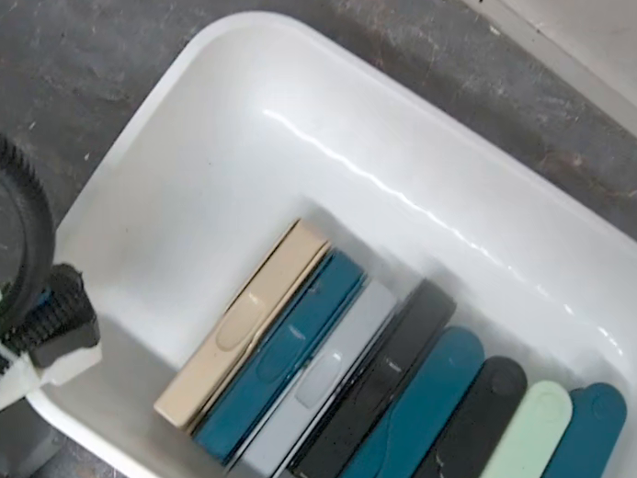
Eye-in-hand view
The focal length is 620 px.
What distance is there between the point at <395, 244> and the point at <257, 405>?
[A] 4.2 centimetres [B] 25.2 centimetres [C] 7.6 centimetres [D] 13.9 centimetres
D
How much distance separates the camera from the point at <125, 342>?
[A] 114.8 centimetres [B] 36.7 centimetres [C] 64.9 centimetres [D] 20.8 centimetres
B
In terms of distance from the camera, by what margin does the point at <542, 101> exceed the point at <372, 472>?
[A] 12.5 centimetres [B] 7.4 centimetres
A
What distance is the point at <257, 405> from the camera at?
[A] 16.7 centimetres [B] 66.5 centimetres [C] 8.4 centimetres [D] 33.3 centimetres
D
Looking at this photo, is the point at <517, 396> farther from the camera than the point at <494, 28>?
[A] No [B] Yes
A
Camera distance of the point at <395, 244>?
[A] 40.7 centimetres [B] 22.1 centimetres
A
